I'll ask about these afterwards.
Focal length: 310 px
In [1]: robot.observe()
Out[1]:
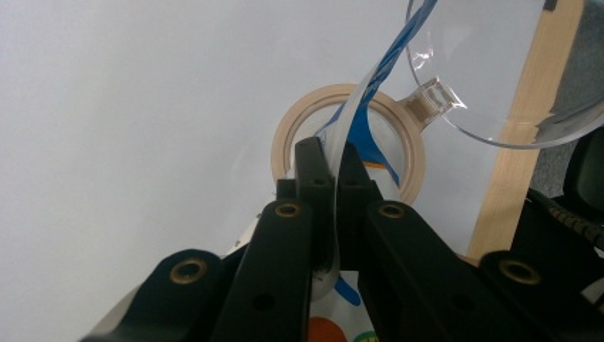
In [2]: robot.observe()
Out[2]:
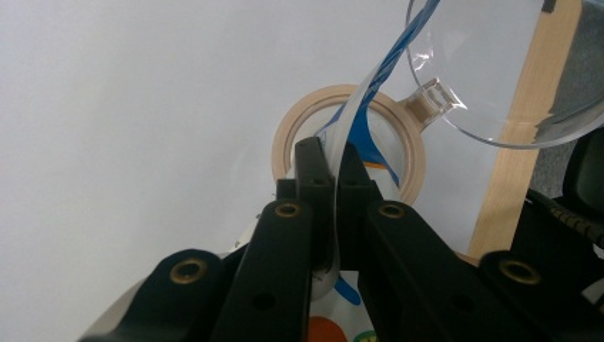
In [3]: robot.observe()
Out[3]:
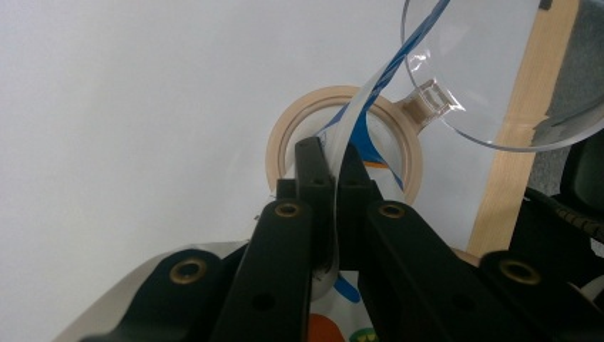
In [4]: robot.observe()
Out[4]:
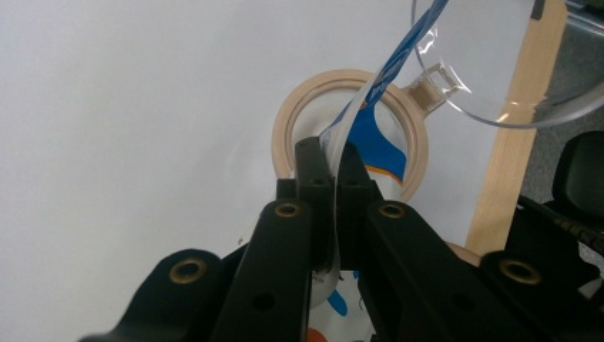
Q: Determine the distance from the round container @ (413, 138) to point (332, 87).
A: 4.9 centimeters
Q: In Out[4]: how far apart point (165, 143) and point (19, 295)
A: 14.6 centimeters
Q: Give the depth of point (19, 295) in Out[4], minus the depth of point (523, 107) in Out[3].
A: -5.4 centimeters
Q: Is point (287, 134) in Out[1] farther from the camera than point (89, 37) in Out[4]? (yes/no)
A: no
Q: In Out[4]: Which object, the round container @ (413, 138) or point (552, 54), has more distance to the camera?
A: point (552, 54)
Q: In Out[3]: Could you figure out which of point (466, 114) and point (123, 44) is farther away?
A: point (123, 44)
